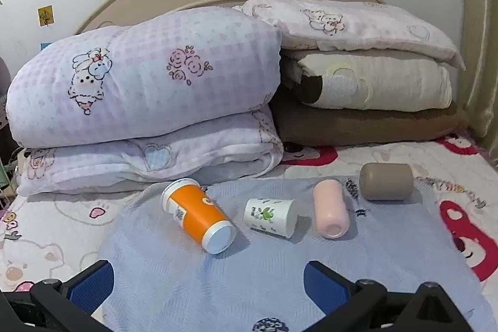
Question: Going to the pink cup near (331, 215) after the orange paper cup near (185, 200), would the gripper head left or right?
Answer: right

Question: The pink cup near (331, 215) sits toward which compass direction, east or west, if this photo was taken with the camera level and looking north?
Answer: east

